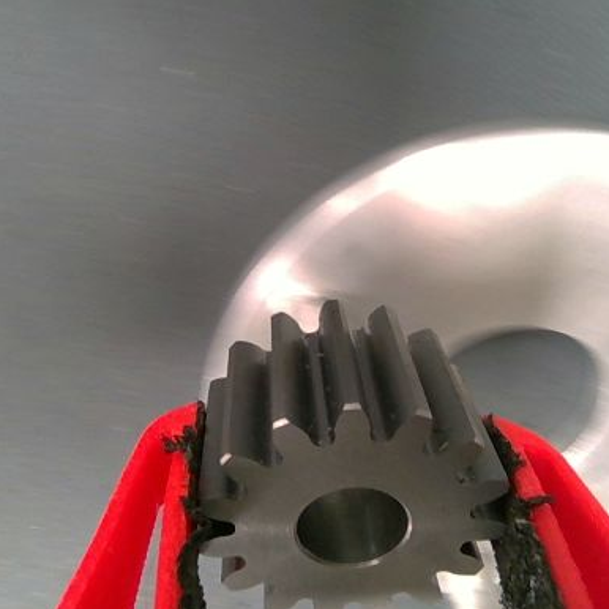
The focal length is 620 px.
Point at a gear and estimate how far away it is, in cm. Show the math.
Pixel: (355, 474)
Edge pixels: (204, 449), (504, 478)
Apparent size = sqrt((504 - 204)^2 + (478 - 449)^2) = 301 px
Real size: about 4.0 cm
Distance from the camera = focal length * real size / apparent size = 620 * 4.0 / 301 = 8.2 cm
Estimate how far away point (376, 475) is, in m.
0.078
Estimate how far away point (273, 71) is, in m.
0.112
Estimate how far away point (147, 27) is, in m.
0.107
